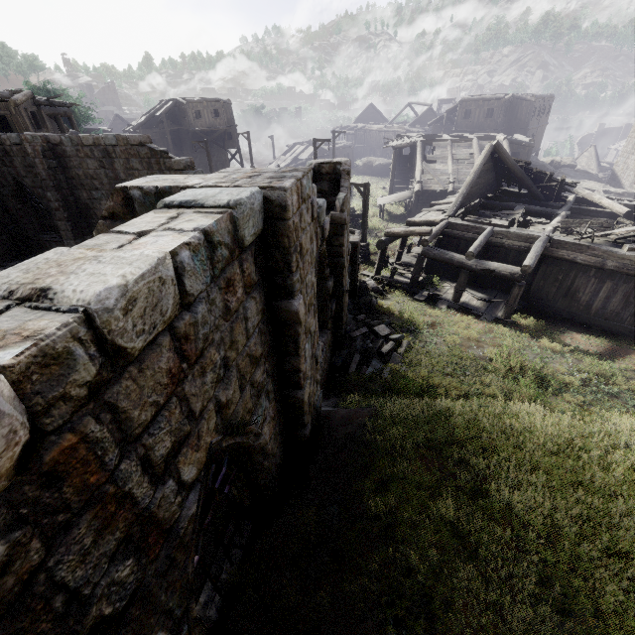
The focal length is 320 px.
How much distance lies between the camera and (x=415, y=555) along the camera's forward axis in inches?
143

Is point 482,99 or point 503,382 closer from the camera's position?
point 503,382

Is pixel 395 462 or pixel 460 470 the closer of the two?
pixel 460 470

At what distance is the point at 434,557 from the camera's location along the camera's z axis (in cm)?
349

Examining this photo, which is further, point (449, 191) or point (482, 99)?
point (482, 99)

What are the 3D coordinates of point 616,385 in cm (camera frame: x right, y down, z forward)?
(989, 225, 1049)

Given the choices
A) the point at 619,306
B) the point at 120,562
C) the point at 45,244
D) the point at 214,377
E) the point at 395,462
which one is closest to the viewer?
the point at 120,562

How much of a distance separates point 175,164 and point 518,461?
15.8 meters

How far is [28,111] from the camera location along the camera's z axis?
19.5 metres

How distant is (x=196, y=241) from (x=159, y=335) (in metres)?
0.77

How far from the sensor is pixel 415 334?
12906 millimetres

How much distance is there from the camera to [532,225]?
15930 mm

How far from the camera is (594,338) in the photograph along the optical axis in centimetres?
1333

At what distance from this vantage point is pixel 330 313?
970 centimetres

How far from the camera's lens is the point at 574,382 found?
1016 cm

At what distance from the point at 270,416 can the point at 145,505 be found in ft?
8.27

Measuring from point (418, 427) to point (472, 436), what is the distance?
81cm

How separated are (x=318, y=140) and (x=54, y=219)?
1971cm

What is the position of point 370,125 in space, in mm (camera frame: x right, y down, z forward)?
(8992, -32521, 53781)

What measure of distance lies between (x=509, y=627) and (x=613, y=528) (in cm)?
169

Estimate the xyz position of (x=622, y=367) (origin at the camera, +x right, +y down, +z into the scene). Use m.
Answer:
(11.12, 1.83, 11.57)

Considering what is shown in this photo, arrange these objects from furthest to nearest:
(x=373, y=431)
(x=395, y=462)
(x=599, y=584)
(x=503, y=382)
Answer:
1. (x=503, y=382)
2. (x=373, y=431)
3. (x=395, y=462)
4. (x=599, y=584)

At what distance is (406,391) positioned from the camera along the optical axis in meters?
9.09
